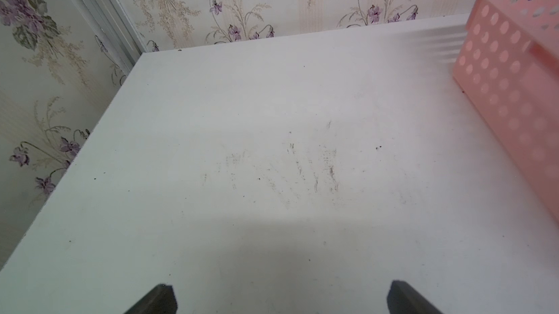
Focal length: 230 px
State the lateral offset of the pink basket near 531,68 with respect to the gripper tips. Right 184 millimetres
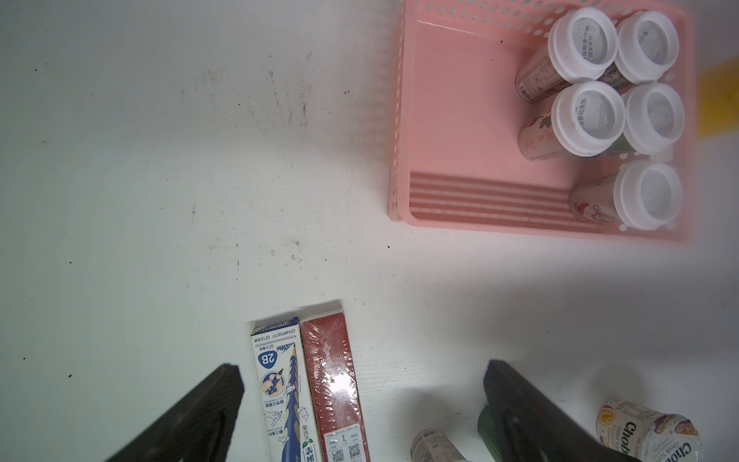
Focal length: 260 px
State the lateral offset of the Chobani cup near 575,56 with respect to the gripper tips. Right 215 millimetres
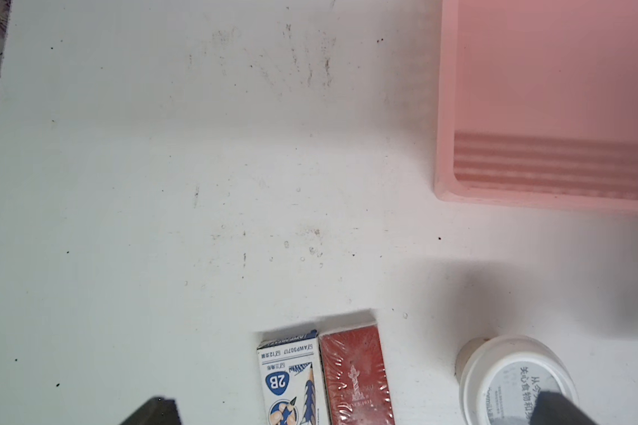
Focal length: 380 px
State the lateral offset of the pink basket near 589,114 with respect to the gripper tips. Right 204 millimetres
